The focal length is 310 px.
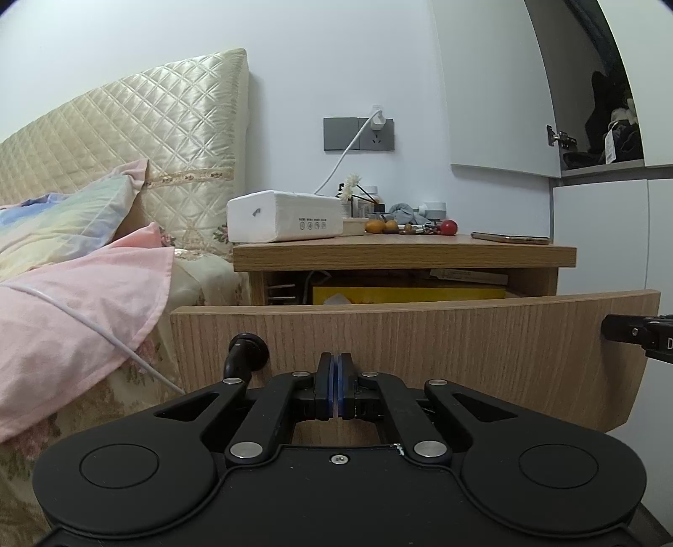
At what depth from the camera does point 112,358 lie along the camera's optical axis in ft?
0.63

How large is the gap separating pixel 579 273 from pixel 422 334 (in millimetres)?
729

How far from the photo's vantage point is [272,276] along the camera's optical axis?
1.131 ft

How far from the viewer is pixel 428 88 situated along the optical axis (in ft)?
2.21

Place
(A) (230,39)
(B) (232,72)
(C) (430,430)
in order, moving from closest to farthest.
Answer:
(C) (430,430) < (B) (232,72) < (A) (230,39)

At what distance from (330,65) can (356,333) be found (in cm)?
75.7

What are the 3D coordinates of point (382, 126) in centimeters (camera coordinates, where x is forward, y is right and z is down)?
(67.2, 9.2, -36.5)

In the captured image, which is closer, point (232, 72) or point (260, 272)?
point (260, 272)

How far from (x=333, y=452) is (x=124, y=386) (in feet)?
0.76

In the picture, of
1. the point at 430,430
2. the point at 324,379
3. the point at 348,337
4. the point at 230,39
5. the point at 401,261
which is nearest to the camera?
the point at 430,430

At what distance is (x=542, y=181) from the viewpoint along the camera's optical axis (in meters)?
0.72

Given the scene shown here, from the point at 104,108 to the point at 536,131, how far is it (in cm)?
114.1

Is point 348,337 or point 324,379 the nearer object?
point 324,379

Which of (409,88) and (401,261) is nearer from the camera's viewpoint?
(401,261)

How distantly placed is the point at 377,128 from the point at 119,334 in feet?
2.23

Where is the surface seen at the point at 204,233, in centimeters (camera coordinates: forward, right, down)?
(59.2, -28.4, -9.8)

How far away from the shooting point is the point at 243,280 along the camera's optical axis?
60.4cm

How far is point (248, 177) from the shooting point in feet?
2.31

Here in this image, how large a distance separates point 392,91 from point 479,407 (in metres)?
0.79

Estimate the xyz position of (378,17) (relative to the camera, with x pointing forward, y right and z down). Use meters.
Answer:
(0.627, 0.096, -0.721)

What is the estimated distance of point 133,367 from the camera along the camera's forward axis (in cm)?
21.9

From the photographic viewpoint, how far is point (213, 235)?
0.60 metres

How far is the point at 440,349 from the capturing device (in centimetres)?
16.6
